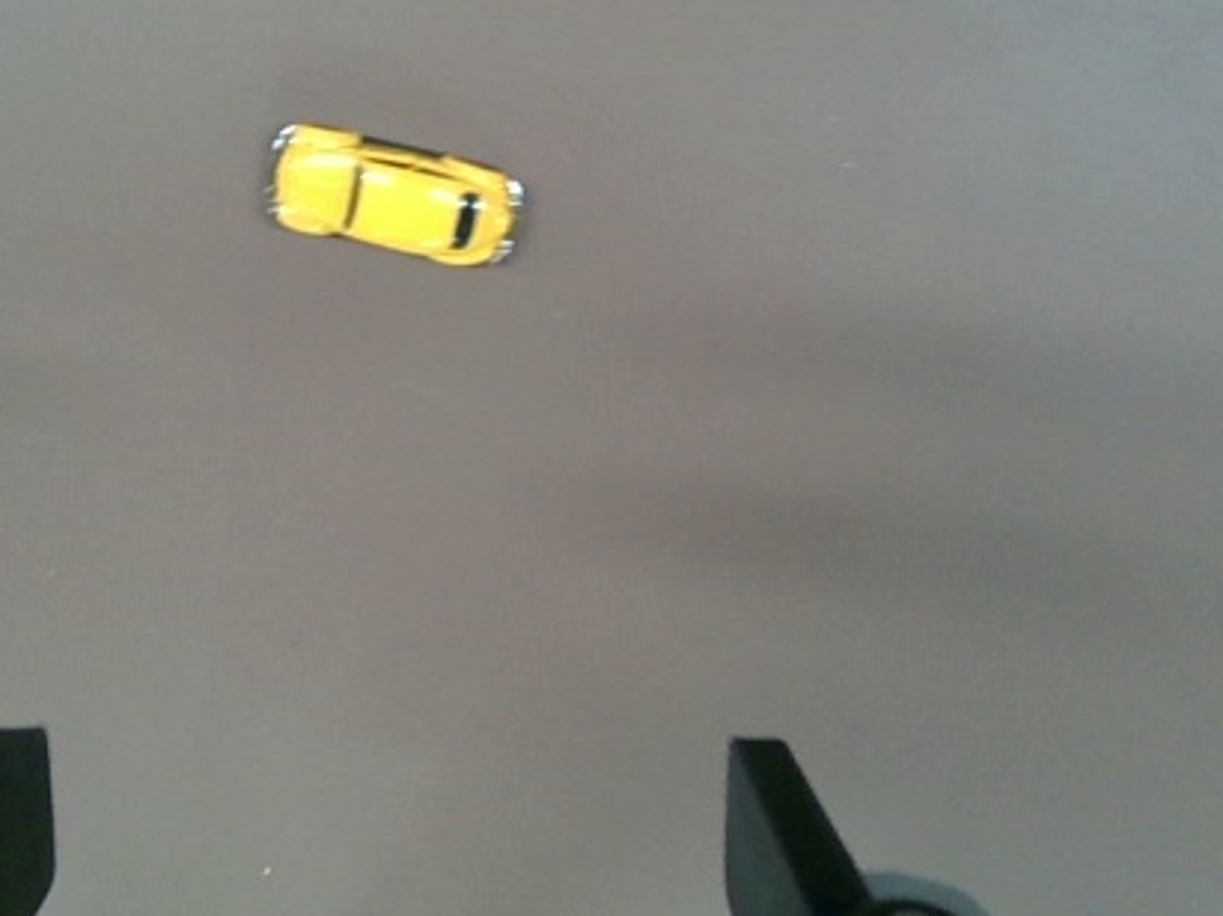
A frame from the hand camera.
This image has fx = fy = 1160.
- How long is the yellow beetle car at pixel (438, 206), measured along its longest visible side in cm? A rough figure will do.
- ~11 centimetres
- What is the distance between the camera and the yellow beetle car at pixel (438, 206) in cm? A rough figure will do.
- ~49 centimetres
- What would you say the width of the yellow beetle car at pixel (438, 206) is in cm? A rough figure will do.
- ~4 centimetres
